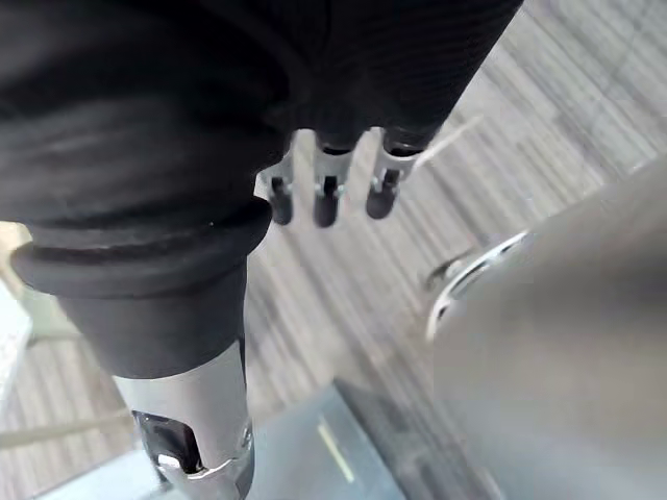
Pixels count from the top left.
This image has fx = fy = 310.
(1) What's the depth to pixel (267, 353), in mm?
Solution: 789 mm
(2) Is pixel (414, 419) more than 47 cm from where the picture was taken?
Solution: yep
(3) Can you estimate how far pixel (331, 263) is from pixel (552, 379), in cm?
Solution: 60.3 cm
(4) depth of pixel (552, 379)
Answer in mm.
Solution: 129 mm
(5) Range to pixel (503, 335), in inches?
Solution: 6.3 in
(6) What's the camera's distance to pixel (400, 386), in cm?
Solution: 64.8 cm
